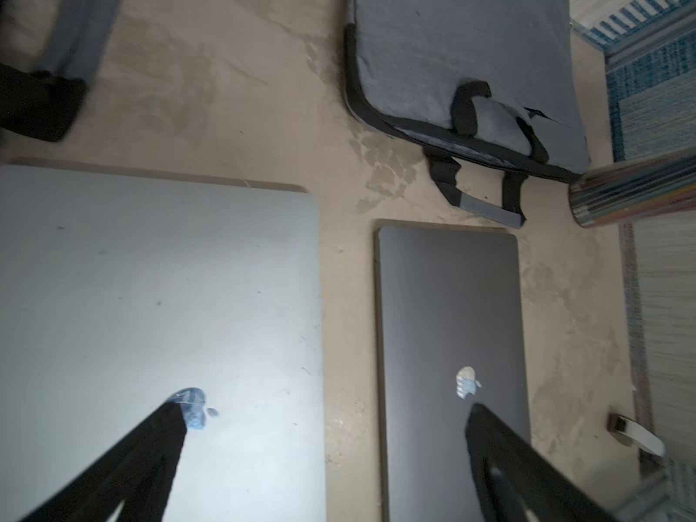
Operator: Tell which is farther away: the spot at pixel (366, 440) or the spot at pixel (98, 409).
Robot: The spot at pixel (366, 440).
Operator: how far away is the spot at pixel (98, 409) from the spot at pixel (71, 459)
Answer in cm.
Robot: ~3.0 cm.
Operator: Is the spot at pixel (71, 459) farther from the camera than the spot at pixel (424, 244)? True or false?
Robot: False.
